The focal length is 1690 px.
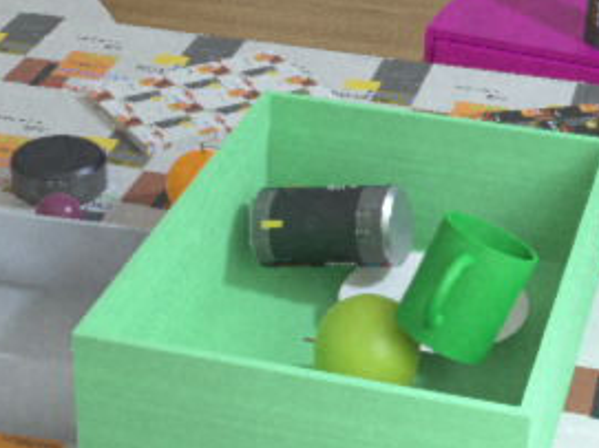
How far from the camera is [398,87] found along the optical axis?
172.7cm

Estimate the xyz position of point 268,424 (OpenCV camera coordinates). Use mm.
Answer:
(-20, 128, 1081)

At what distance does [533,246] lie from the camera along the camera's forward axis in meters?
1.413

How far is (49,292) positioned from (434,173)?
1.087ft

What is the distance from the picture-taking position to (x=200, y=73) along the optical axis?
5.650ft

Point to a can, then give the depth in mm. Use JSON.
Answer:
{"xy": [330, 226], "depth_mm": 1332}

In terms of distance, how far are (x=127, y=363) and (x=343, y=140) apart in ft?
1.293

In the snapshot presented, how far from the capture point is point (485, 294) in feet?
3.738

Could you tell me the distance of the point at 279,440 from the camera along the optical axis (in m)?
1.084

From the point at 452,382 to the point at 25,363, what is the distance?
315 mm

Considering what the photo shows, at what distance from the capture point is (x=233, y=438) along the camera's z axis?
109.5 cm

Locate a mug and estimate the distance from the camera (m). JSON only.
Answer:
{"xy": [465, 288], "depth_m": 1.138}

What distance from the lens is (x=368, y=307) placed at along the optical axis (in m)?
1.193

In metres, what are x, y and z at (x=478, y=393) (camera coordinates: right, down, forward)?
(0.132, 0.126, 1.244)

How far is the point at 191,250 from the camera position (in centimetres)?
128.0
